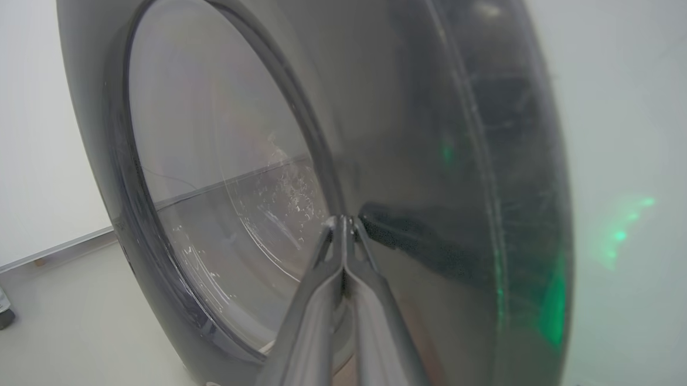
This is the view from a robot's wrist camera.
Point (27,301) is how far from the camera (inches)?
25.2 in.
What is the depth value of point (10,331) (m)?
0.560 m.
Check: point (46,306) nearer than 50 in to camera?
Yes.
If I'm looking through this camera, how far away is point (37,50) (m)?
0.623 m.
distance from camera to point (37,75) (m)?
0.637 m.
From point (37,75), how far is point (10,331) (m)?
0.599 m.
